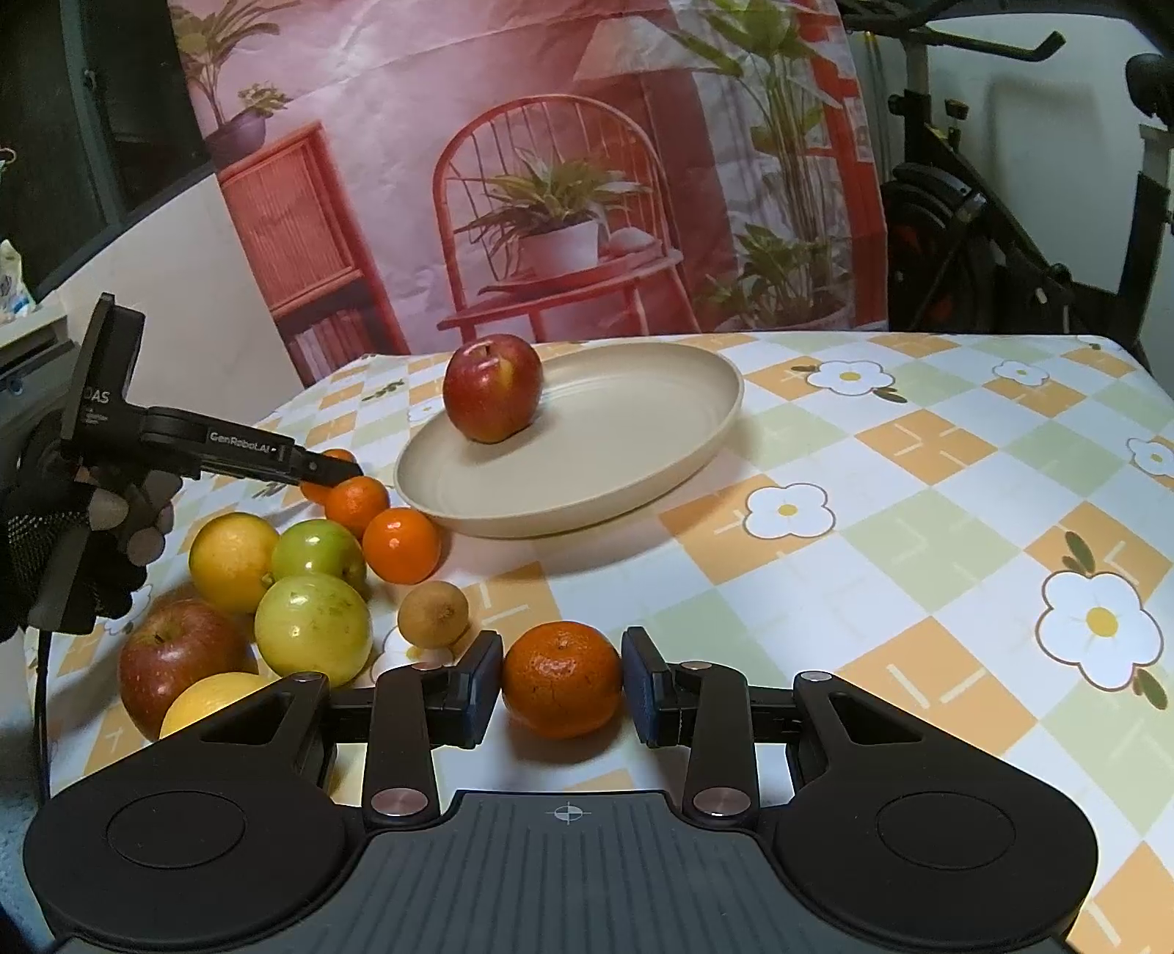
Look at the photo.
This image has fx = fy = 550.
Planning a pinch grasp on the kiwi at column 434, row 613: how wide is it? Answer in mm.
Looks like 28 mm.
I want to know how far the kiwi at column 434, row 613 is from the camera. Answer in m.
Around 0.198 m.
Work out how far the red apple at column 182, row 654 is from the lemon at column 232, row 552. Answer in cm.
It comes to 8.0 cm.
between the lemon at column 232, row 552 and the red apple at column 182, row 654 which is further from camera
The lemon.
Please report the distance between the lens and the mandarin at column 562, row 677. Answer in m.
Roughly 0.128 m from the viewpoint.
